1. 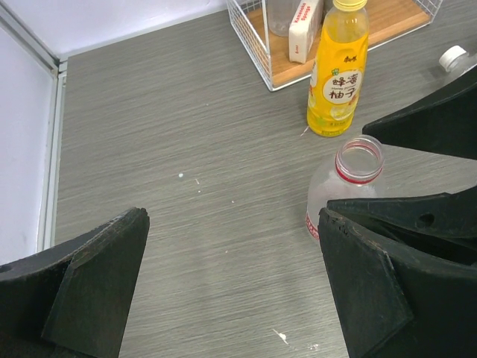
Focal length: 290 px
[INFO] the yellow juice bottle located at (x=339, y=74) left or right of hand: Right
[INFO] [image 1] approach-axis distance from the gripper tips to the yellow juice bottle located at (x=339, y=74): 0.219 meters
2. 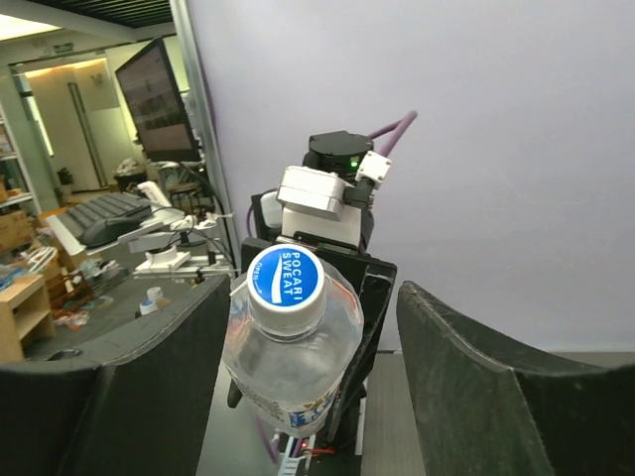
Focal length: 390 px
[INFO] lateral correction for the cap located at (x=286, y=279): 0.009 meters left
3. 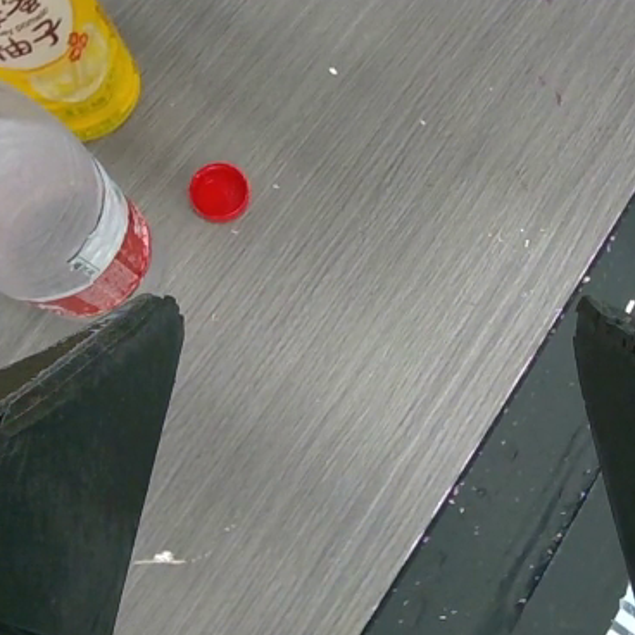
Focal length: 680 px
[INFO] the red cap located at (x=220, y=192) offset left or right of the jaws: 0.089 meters left
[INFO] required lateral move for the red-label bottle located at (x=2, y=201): Left
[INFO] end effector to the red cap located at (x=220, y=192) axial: 0.173 meters
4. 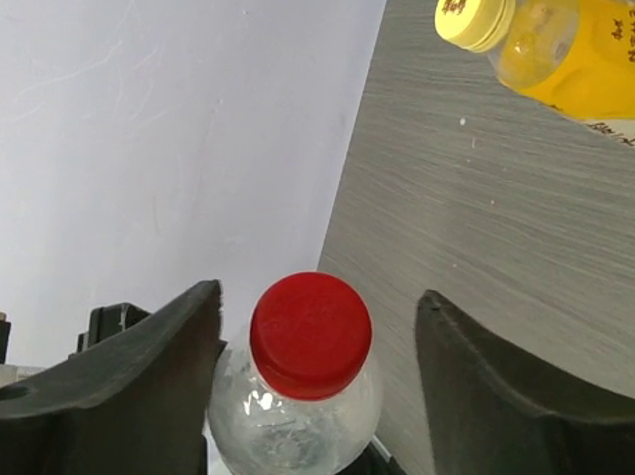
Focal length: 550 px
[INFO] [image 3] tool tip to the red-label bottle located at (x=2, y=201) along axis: 0.048 meters
